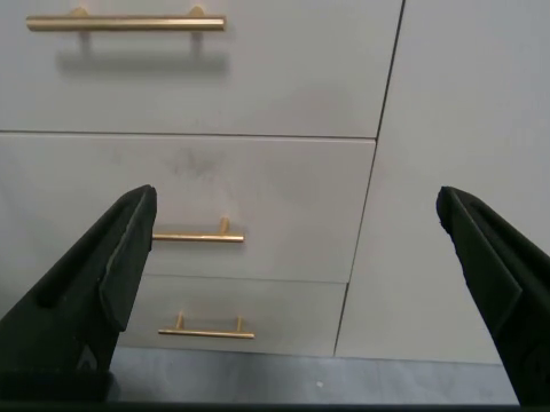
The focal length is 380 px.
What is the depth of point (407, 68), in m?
0.346
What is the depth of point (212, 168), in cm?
43.3
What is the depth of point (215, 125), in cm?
39.3
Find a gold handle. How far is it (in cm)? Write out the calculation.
Location: (76, 22)
Opposite edges: (26, 18), (225, 18)
Size in the image = 225 - 26 = 199 px
Actual size ≈ 16.4 cm
Depth = focal length * actual size / size in the image = 380 * 16.4 / 199 = 31.3 cm
